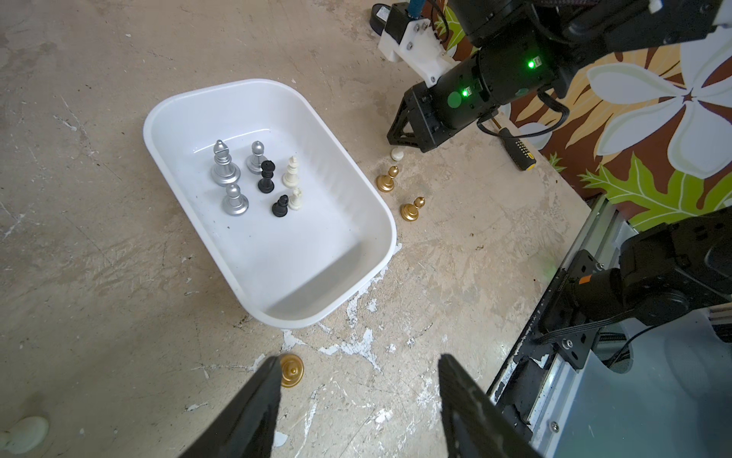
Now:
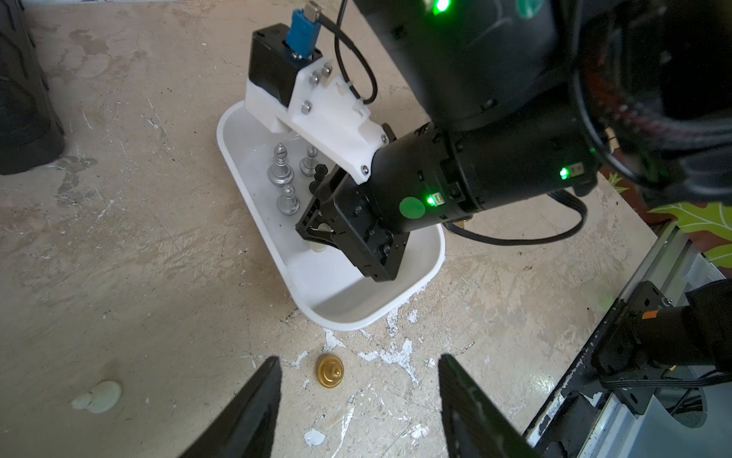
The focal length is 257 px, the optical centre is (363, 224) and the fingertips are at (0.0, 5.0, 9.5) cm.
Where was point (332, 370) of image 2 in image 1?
[289, 369]
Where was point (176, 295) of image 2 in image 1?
[111, 313]
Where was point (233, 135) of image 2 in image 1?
[164, 134]
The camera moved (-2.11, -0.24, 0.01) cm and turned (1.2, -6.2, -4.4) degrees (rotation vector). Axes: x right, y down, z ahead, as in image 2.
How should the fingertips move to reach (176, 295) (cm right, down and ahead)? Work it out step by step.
In image 1: (111, 313)
Lens distortion: small
Corrected for the turn = (111, 313) rotated by (-1.2, 6.2, 4.4) degrees = (154, 294)
Shift in x = 154 - 176 = -22 px
Pixels from centre = 154 - 363 = -209 px
Depth = (focal length * move right - pixels from centre * move ahead) / shift = (257 * (-2.11) - (-209) * 0.01) / (-22) = (-542.27 - (-2.09)) / (-22) = -540.18 / (-22) = 24.6 cm
Right of the camera ≈ -17.9 cm
Down from the camera ≈ 6.4 cm
Offset = (right, down, depth) - fingertips = (-17.9, 6.4, 24.6) - (0.0, 5.0, 9.5) = (-17.9, 1.4, 15.1) cm
Is that point where the fingertips would close? no
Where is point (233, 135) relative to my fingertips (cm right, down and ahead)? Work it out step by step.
In image 1: (164, 134)
Lens distortion: small
Corrected for the turn = (164, 134) rotated by (-1.2, 6.2, 4.4) degrees = (213, 133)
Shift in x = 213 - 233 = -20 px
Pixels from centre = 213 - 363 = -150 px
Depth = (focal length * move right - pixels from centre * move ahead) / shift = (257 * (-2.11) - (-150) * 0.01) / (-20) = (-542.27 - (-1.5)) / (-20) = -540.77 / (-20) = 27.0 cm
Right of the camera ≈ -13.6 cm
Down from the camera ≈ -8.8 cm
Offset = (right, down, depth) - fingertips = (-13.6, -8.8, 27.0) - (0.0, 5.0, 9.5) = (-13.6, -13.8, 17.5) cm
Is that point where the fingertips would close? no
